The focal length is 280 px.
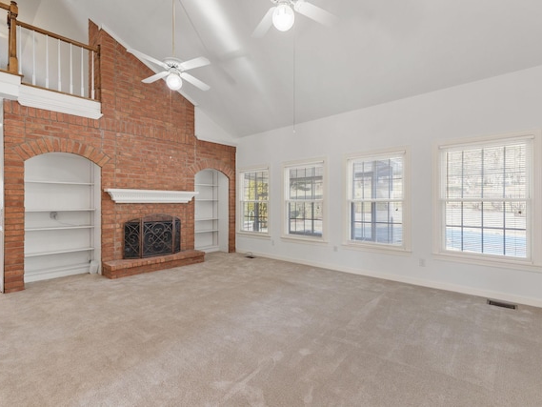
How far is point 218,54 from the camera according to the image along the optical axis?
488 centimetres

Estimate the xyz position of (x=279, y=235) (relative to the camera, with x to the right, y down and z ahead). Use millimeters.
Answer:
(199, 723, 6310)

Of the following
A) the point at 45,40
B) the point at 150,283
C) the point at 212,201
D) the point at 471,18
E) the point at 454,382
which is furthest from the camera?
the point at 212,201

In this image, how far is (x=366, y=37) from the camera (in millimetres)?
3737

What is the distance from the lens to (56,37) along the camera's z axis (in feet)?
14.9

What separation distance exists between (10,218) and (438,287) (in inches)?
247

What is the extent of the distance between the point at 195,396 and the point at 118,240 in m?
4.09

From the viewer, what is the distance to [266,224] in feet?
22.1

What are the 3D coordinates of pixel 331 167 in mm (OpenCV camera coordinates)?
(1158, -694, 5408)

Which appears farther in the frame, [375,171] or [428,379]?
[375,171]

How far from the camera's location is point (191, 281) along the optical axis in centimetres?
455

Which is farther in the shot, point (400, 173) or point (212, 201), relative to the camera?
point (212, 201)

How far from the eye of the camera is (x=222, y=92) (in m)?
5.78

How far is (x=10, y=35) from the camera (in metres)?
3.99

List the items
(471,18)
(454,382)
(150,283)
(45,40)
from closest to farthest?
(454,382), (471,18), (150,283), (45,40)

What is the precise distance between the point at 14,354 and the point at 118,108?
415 centimetres

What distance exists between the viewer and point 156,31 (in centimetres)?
486

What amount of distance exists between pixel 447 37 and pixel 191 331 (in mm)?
4438

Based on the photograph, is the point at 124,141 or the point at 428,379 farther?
the point at 124,141

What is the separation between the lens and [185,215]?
20.4 feet

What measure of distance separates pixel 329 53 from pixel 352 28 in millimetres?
527

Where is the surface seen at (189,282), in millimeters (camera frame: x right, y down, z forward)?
(-1284, 1246, 4492)

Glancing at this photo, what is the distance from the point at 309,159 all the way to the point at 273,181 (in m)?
1.07
